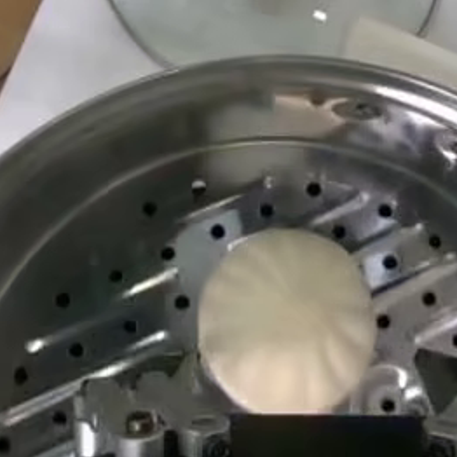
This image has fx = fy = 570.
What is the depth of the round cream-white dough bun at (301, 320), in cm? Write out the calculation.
Real span ≈ 7.0 cm
Opposite edges: (197, 320), (372, 320)
Span in pixels = 372 - 197 = 175 px
Distance from the camera = focal length * real span / span in pixels = 570 * 7.0 / 175 = 22.8 cm
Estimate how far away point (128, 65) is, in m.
0.44
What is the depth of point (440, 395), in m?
0.19
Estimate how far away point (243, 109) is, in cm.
23.3
